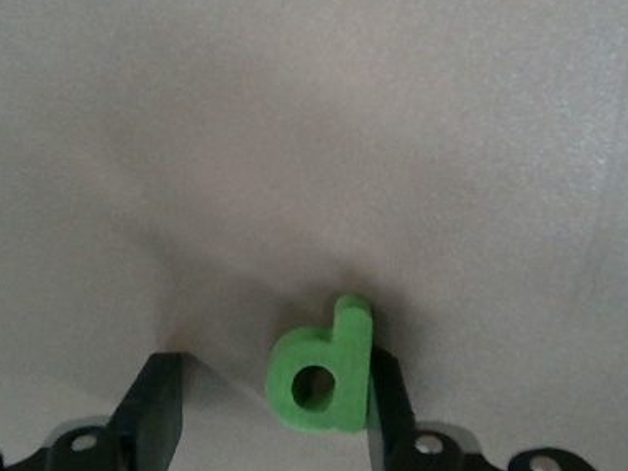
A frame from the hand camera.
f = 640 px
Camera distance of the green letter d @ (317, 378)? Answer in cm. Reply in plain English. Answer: Measured from the camera, the green letter d @ (317, 378) is 15.5 centimetres away.
